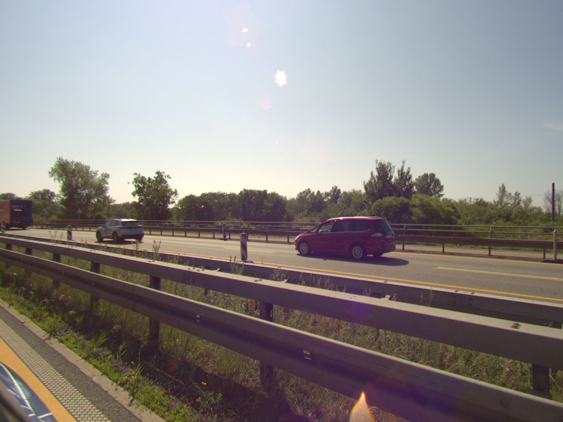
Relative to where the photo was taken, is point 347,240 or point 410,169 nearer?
point 347,240

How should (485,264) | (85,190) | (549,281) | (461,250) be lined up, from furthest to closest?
(85,190) > (461,250) > (485,264) > (549,281)

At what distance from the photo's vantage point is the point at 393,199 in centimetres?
2458

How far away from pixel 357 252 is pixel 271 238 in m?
14.8

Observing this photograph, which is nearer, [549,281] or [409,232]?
[549,281]

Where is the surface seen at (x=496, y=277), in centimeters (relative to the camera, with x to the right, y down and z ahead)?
(635, 191, 1013)

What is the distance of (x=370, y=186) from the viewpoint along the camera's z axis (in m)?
27.4

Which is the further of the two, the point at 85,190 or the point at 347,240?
the point at 85,190

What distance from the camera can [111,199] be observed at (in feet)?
218

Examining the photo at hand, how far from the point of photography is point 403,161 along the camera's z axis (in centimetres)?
2759

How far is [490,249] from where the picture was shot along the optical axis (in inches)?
598

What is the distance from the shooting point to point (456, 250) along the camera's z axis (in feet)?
56.5

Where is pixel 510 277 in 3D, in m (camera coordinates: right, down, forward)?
(6.80, 1.93, 10.15)

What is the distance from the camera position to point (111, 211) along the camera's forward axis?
66969 mm

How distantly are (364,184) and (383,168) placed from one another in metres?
1.95

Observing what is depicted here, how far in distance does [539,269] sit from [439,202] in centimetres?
1267

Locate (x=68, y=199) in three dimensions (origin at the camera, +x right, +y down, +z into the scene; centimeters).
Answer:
(-3592, -199, 6120)

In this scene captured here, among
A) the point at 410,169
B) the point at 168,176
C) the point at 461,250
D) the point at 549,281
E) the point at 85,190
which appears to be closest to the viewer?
the point at 549,281

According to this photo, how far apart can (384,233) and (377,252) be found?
0.78 meters

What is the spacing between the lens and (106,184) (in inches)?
2545

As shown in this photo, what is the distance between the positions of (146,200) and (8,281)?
41038 mm

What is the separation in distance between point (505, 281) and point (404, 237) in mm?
3952

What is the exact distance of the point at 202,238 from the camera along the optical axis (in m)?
30.0
